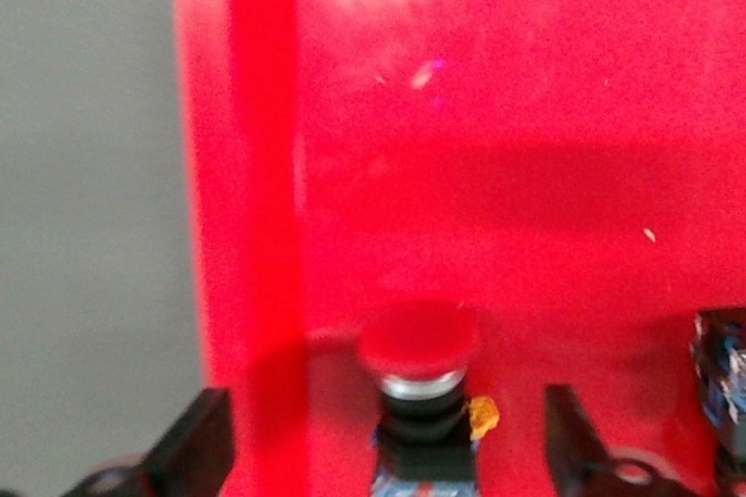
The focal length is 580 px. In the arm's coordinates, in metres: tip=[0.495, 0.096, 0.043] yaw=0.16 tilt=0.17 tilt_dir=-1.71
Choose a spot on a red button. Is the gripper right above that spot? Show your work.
Red button: at (417, 338)
Spot straight below the gripper: (397, 390)
Error right in the picture ≈ 0.005 m
Error up in the picture ≈ 0.011 m
Picture right, in the arm's axes = (cos(yaw), sin(yaw)) = (cos(0.16), sin(0.16)) = (0.987, 0.159)
Picture up, in the arm's axes = (-sin(yaw), cos(yaw)) = (-0.159, 0.987)
Move = error right × picture right + error up × picture up = 0.005 × (0.987, 0.159) + 0.011 × (-0.159, 0.987) = (0.003, 0.012) m
New position = tip + move = (0.495, 0.096) + (0.003, 0.012) = (0.498, 0.108) m
Distance to move = √(0.003² + 0.012²) = 0.012 m
Lined up (within 0.02 m)? 0.012 < 0.02, so yes
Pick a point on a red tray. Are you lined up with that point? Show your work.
Red tray: at (569, 90)
Spot straight below the gripper: (397, 390)
Error right in the picture ≈ 0.053 m
Error up in the picture ≈ 0.092 m
Picture right, in the arm's axes = (cos(yaw), sin(yaw)) = (cos(0.16), sin(0.16)) = (0.987, 0.159)
Picture up, in the arm's axes = (-sin(yaw), cos(yaw)) = (-0.159, 0.987)
Move = error right × picture right + error up × picture up = 0.053 × (0.987, 0.159) + 0.092 × (-0.159, 0.987) = (0.038, 0.099) m
New position = tip + move = (0.495, 0.096) + (0.038, 0.099) = (0.533, 0.195) m
Distance to move = √(0.038² + 0.099²) = 0.106 m
Lined up (within 0.02 m)? 0.106 ≥ 0.02, so no
